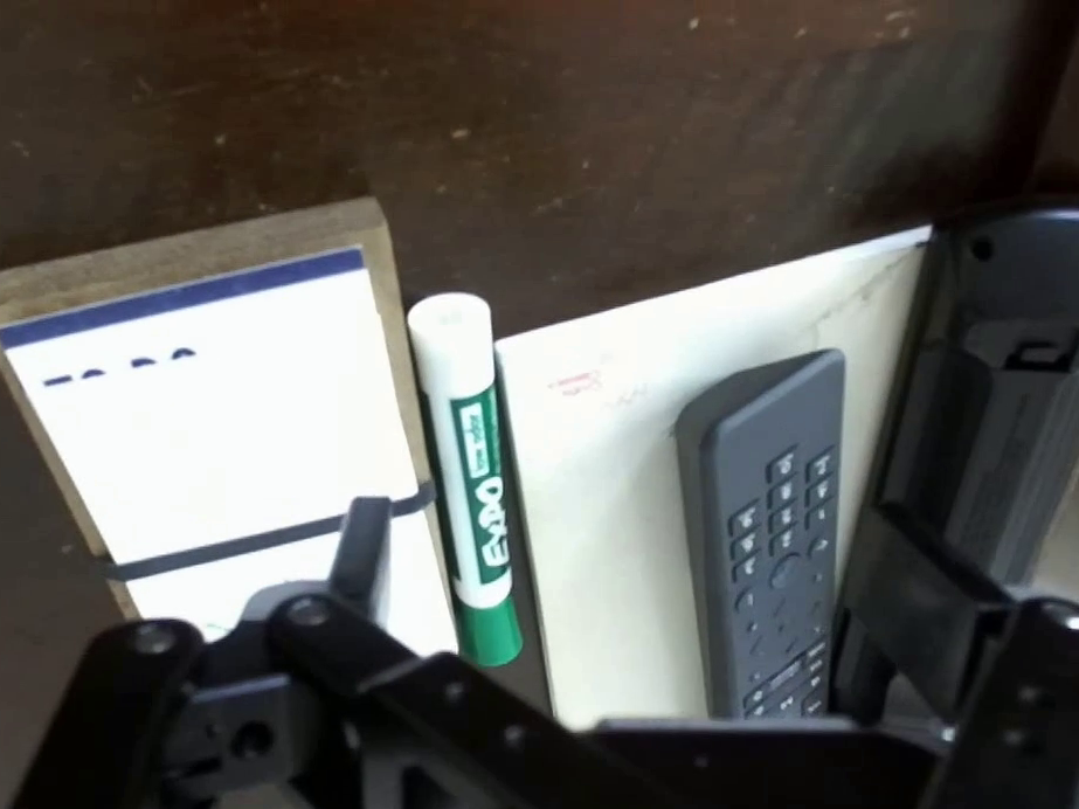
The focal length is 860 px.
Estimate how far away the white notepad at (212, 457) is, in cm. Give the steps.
Physical size ≈ 7.9 cm
Edge pixels: (58, 486), (420, 420)
Size in pixels = √((420 − 58)² + (486 − 420)²) = 368 px
Depth = focal length × physical size ÷ size in pixels = 860 × 7.9 ÷ 368 = 18.5 cm
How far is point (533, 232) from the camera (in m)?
0.201
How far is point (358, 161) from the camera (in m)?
0.183
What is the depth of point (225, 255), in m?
0.171
